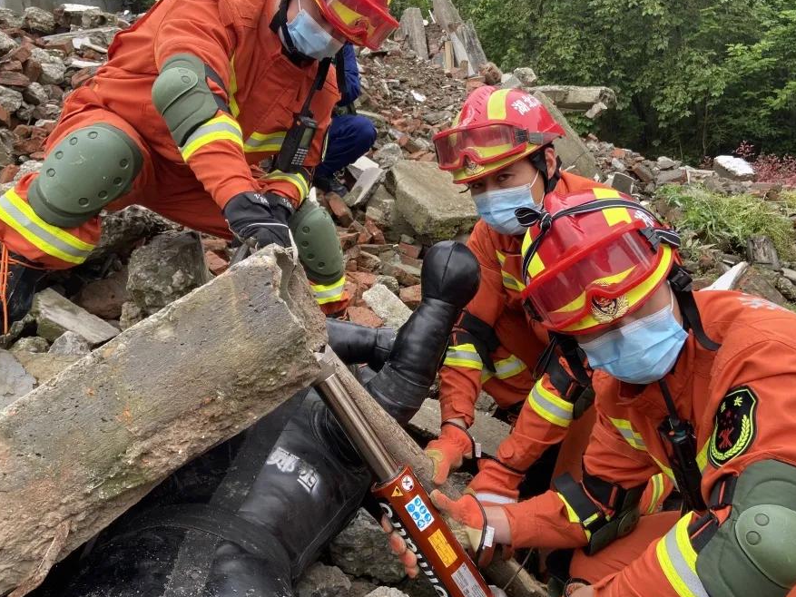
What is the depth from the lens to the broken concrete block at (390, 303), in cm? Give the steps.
Edge pixels: (368, 289), (403, 324)
Actual size parallel to the image plane ≈ 27.5 cm
Size in pixels = √((403 − 368)² + (324 − 289)²) = 49 px
Focal length ≈ 670 px
Distance from the camera = focal length × actual size ÷ size in pixels = 670 × 27.5 ÷ 49 = 376.0 cm
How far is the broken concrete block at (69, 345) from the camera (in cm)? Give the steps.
Edge pixels: (49, 347), (90, 350)
Actual size parallel to the image plane ≈ 16.8 cm
Size in pixels = √((90 − 49)² + (350 − 347)²) = 41 px
Distance from the camera = focal length × actual size ÷ size in pixels = 670 × 16.8 ÷ 41 = 274.5 cm
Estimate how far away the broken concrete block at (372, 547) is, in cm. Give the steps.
Edge pixels: (342, 530), (400, 582)
Actual size parallel to the image plane ≈ 25.4 cm
Size in pixels = √((400 − 342)² + (582 − 530)²) = 78 px
Distance from the camera = focal length × actual size ÷ size in pixels = 670 × 25.4 ÷ 78 = 218.2 cm
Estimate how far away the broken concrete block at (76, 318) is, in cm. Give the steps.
Edge pixels: (35, 295), (109, 340)
Actual size parallel to the image plane ≈ 36.7 cm
Size in pixels = √((109 − 35)² + (340 − 295)²) = 87 px
Distance from the camera = focal length × actual size ÷ size in pixels = 670 × 36.7 ÷ 87 = 282.6 cm
